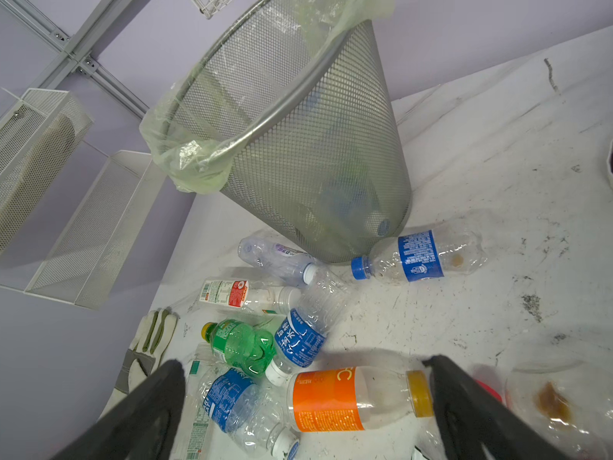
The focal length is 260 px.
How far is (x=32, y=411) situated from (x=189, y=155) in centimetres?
66.4

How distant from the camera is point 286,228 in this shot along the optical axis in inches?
12.69

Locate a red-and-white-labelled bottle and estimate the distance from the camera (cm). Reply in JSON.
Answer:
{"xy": [234, 294], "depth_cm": 43.9}

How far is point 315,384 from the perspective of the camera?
307 millimetres

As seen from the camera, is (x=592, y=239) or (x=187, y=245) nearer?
(x=592, y=239)

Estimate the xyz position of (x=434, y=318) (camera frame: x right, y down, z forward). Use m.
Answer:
(0.159, 0.103, 0.328)

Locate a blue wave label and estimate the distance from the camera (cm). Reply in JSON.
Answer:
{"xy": [302, 334], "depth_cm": 34.4}

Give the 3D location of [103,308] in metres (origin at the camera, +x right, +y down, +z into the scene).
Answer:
(-0.482, 0.173, 0.611)

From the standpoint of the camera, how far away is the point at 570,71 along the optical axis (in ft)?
1.22

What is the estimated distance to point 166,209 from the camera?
0.74m

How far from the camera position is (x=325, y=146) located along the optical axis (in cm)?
22.8

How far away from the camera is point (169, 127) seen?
1.021ft

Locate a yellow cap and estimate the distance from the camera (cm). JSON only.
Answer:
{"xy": [420, 394], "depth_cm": 27.0}

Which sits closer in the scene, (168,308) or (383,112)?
(383,112)

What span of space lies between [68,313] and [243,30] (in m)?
0.64

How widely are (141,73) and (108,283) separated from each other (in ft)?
1.54

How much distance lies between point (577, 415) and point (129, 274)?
0.82m

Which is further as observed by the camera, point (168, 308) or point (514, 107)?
point (168, 308)

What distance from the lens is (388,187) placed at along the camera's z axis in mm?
323

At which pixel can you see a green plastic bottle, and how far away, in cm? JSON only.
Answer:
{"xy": [243, 344], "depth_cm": 39.4}

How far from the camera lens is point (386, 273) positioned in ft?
1.10
